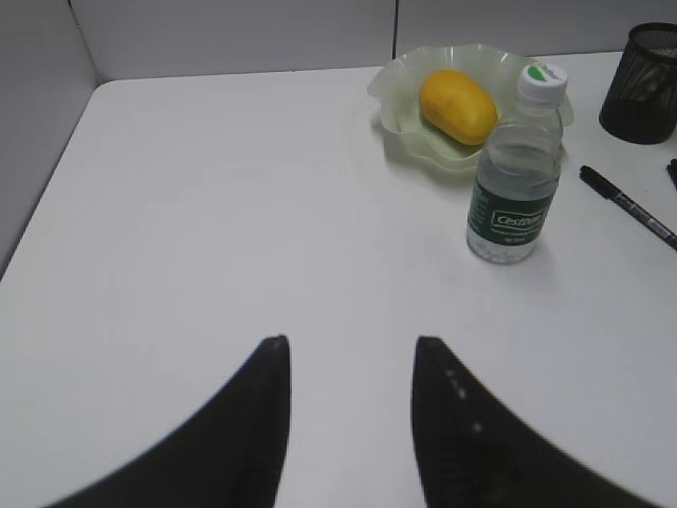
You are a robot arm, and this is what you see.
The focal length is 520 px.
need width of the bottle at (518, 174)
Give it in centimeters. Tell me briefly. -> Edge to edge, the bottle at (518, 174) spans 5.8 centimeters.
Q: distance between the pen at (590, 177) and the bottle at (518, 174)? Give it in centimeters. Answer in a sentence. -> A straight line from the pen at (590, 177) to the bottle at (518, 174) would be 18.3 centimeters long.
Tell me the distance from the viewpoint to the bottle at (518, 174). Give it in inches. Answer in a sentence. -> Relative to the camera, the bottle at (518, 174) sits at a depth of 15.2 inches.
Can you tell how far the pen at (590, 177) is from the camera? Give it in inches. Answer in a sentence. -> The camera sees the pen at (590, 177) at a depth of 20.7 inches.
